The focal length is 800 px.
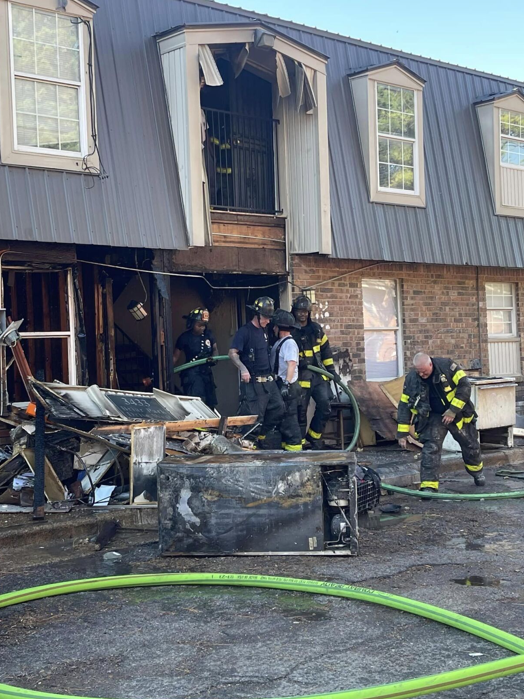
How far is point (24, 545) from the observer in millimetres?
7240

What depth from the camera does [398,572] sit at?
6090 millimetres

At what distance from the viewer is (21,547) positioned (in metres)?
7.19

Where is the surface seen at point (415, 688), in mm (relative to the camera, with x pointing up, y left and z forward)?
(-1516, -685, 3586)

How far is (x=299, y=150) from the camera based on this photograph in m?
12.0

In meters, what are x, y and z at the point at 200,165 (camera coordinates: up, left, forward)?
(2.40, 0.80, 10.47)

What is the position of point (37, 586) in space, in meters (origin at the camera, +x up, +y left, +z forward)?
(-1.70, 1.62, 5.76)

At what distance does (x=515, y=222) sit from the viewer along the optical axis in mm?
15119

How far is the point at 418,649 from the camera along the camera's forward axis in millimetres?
4460

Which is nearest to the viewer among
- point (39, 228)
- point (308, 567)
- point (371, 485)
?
point (308, 567)

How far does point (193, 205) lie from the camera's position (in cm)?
1041

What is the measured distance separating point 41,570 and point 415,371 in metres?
4.91

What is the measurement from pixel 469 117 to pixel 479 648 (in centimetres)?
1213

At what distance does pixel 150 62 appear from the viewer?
10.6m

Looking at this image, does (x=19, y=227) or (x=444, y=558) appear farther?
(x=19, y=227)

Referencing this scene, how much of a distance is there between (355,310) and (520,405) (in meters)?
4.65

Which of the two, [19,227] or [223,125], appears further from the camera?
[223,125]

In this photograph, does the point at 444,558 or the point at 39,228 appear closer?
the point at 444,558

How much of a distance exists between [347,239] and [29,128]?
5111 mm

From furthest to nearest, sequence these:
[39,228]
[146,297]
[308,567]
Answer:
[146,297], [39,228], [308,567]

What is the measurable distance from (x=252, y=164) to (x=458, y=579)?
7.86 metres

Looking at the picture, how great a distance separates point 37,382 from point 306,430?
4.71 m

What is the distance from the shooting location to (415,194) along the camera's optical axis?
13.5 m
